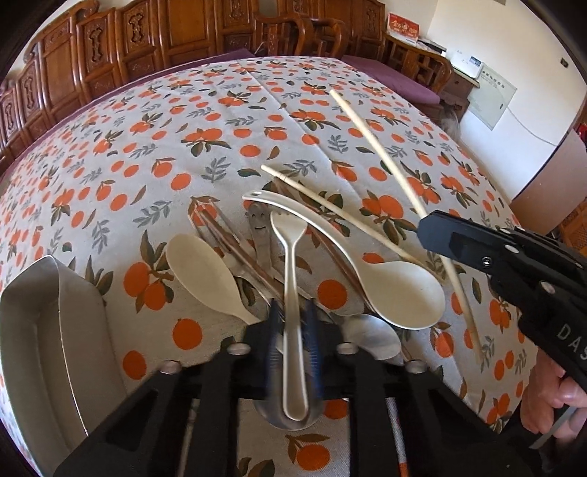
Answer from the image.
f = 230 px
Looking through the camera, the loose pale chopstick @ column 331, row 208 is about 18.2 cm away.
The spot at pixel column 311, row 280 has a depth from the camera of 15.5 cm.
The z-distance from the camera to the spot at pixel column 281, row 257 is 16.1 cm.
The Euclidean distance from the spot at pixel column 158, row 142 to the spot at pixel column 431, row 162 measures 35.3 cm.
Compared with the spot at pixel column 381, row 288, the spot at pixel column 300, row 182 is farther from the lens by 5.2 cm.
From the lens, the spot at pixel column 431, row 162 is about 25.0 cm away.
Seen from the camera, the spot at pixel column 158, row 142 lies at a depth of 21.5 cm.
The real-world distance between the spot at pixel column 300, row 182 and the loose pale chopstick @ column 331, row 208 is approximately 4.0 cm.
